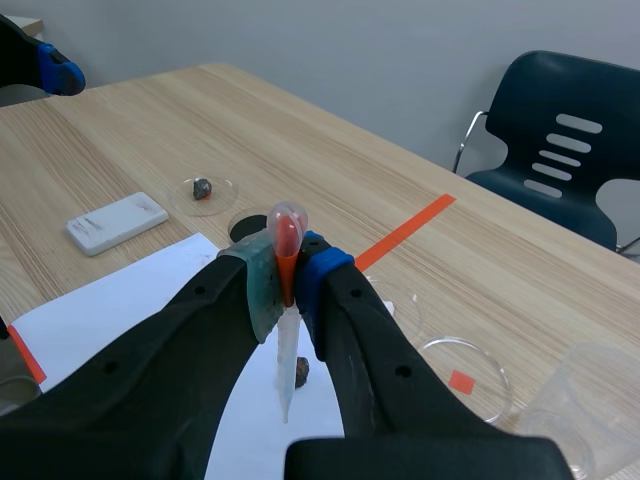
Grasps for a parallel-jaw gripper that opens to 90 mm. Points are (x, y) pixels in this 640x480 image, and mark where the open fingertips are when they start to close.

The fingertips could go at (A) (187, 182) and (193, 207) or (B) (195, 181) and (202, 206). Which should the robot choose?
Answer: B

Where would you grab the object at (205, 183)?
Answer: [[187, 188], [217, 196]]

